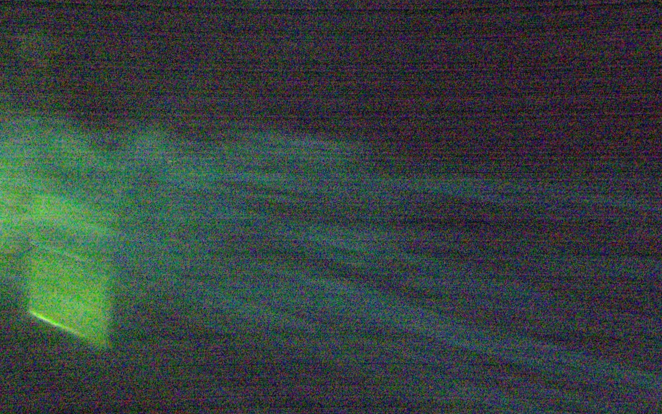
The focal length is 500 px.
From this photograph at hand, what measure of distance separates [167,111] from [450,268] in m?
6.58

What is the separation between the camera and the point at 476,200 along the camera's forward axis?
482 cm

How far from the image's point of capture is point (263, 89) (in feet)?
25.2

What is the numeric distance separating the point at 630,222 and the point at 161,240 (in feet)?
14.8

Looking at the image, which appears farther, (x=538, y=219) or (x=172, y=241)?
(x=172, y=241)

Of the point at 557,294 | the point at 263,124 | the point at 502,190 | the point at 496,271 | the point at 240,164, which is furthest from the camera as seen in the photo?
the point at 263,124

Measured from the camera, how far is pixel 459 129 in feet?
19.8

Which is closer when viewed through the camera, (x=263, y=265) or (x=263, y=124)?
(x=263, y=265)

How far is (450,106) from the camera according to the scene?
21.5ft

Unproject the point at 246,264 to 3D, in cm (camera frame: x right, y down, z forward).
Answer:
(-79, 52, 475)

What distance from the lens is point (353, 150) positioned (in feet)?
20.5

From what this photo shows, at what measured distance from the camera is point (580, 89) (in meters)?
6.02

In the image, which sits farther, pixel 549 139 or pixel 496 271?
pixel 549 139

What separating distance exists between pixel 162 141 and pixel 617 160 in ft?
21.1

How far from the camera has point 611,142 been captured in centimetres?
516

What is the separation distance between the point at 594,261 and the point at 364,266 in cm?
185

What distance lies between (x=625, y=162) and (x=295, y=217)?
3364 millimetres

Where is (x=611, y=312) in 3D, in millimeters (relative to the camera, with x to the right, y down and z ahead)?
(1981, 717, 3482)

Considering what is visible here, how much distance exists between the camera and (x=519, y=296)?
12.5 ft

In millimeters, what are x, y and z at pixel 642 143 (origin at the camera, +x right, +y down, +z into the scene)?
(3149, -612, 4931)

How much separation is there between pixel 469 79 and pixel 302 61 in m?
2.77

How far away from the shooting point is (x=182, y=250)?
16.8 feet

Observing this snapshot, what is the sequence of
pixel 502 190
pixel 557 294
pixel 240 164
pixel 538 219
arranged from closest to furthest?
pixel 557 294
pixel 538 219
pixel 502 190
pixel 240 164
